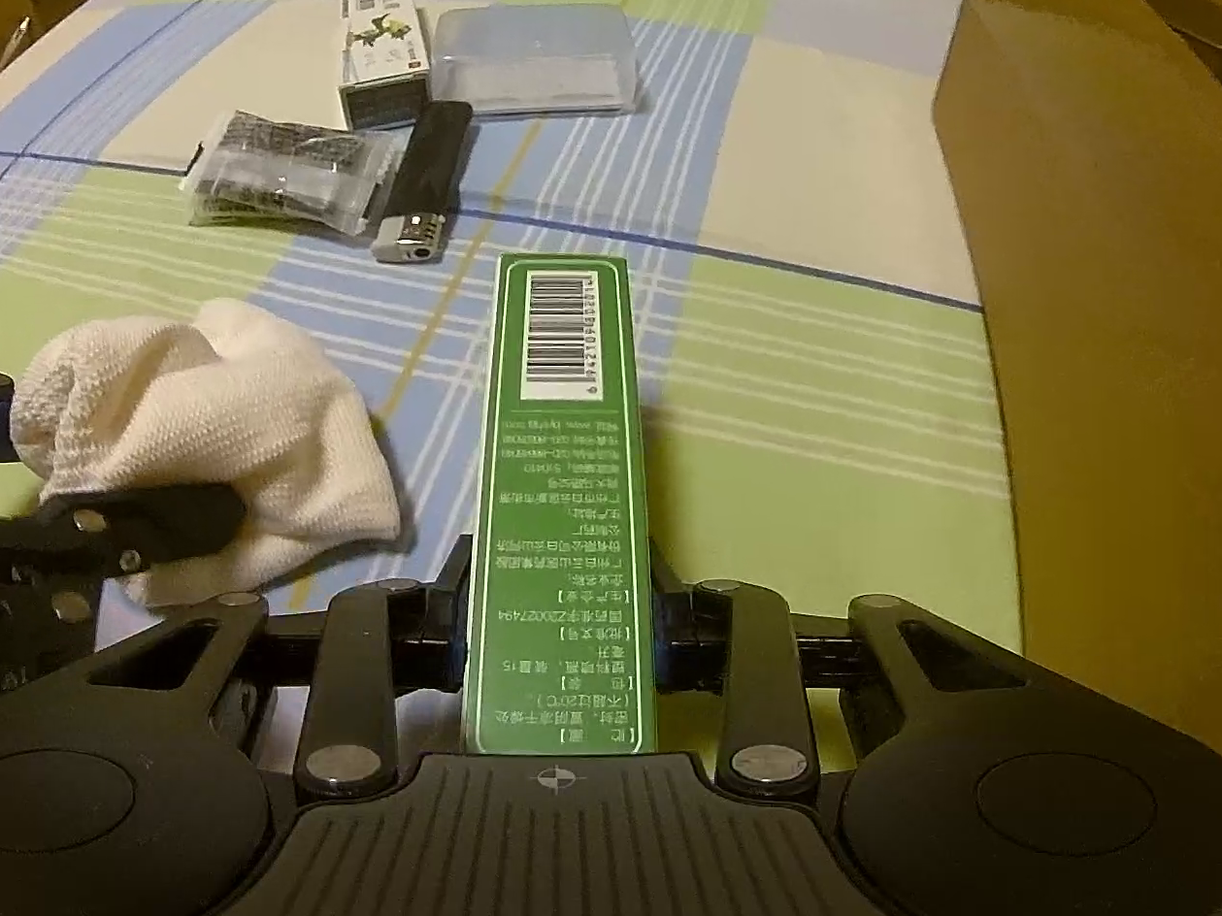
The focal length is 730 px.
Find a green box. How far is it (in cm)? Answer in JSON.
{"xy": [561, 476], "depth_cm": 11.6}
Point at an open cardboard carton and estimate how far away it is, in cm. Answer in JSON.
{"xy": [1139, 291], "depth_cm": 12.4}
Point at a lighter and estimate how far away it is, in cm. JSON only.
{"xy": [423, 179], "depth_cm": 26.0}
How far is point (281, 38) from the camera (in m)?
0.359
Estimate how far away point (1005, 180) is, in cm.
21.0
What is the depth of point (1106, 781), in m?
0.044
